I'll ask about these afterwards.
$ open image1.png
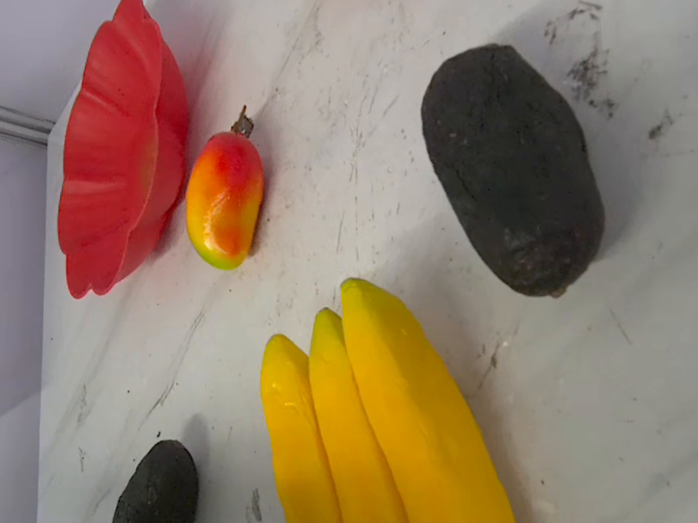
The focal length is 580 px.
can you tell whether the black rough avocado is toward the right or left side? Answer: Right
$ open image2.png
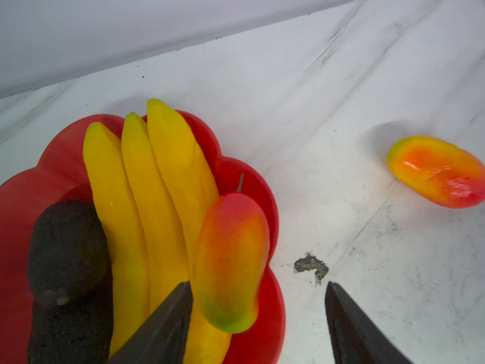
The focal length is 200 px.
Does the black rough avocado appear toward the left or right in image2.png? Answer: Left
